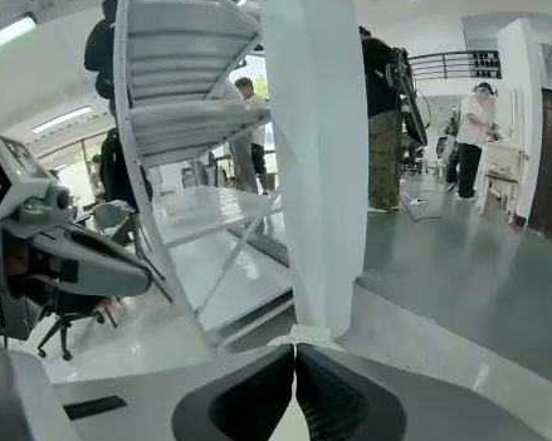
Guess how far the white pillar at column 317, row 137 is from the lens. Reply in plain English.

About 48.4 cm from the camera.

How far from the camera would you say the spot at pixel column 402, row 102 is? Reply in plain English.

126.2 cm or so.

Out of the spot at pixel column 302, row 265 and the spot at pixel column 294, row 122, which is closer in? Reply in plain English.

Should be the spot at pixel column 294, row 122.

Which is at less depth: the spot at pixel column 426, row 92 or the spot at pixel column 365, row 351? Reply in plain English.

The spot at pixel column 365, row 351 is the nearer one.

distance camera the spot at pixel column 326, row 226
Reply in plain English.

Close to 57.1 cm.

